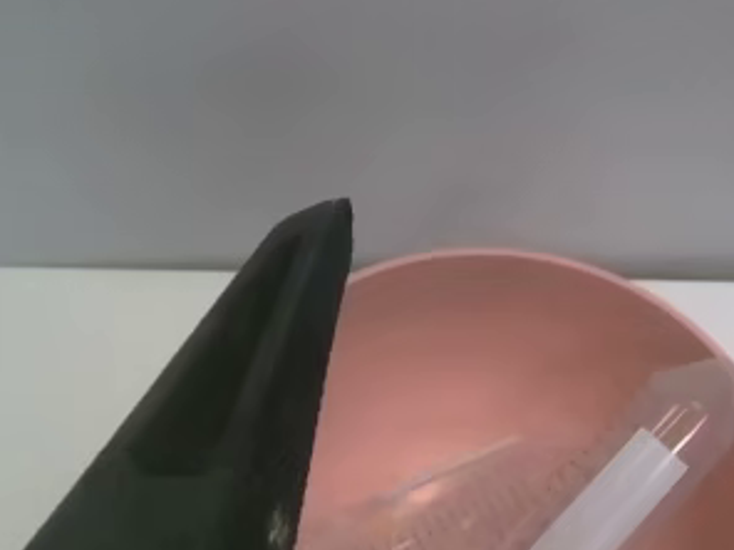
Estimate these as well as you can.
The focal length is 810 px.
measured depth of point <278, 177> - 0.300 m
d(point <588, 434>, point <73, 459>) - 0.171 m
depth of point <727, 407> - 0.204 m
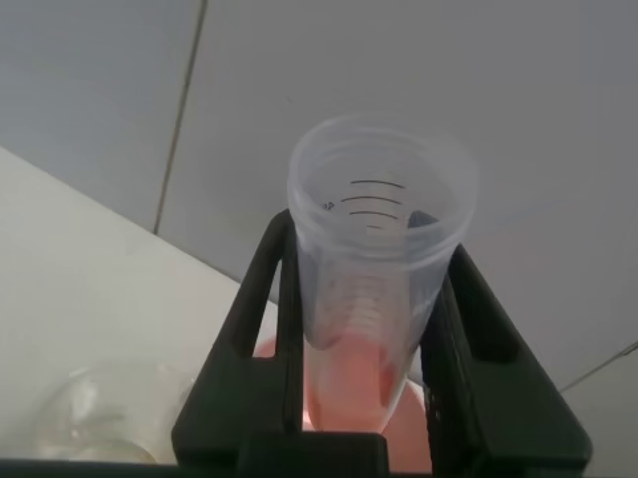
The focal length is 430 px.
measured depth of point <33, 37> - 0.344 m
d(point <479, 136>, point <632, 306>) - 0.173 m
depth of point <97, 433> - 0.282 m
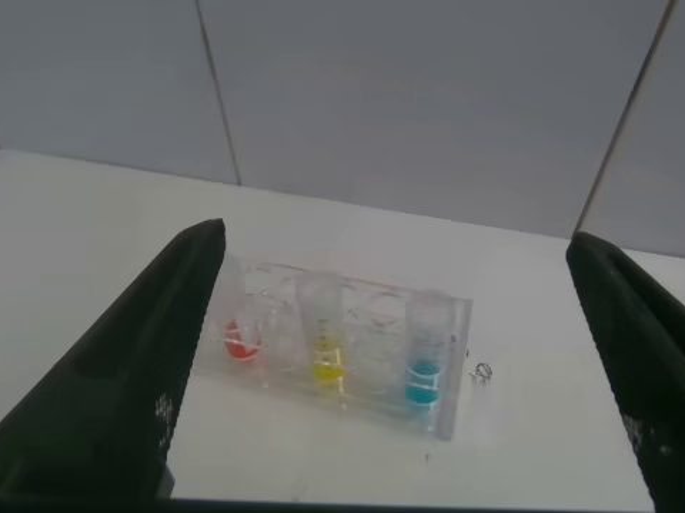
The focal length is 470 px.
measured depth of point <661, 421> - 0.080 m
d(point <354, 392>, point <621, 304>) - 0.309 m
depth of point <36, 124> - 0.621 m
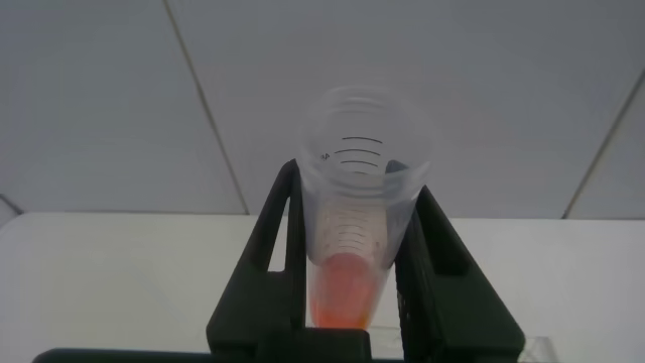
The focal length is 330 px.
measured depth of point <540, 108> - 0.299 m
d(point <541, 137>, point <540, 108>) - 0.035 m
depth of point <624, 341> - 0.280 m
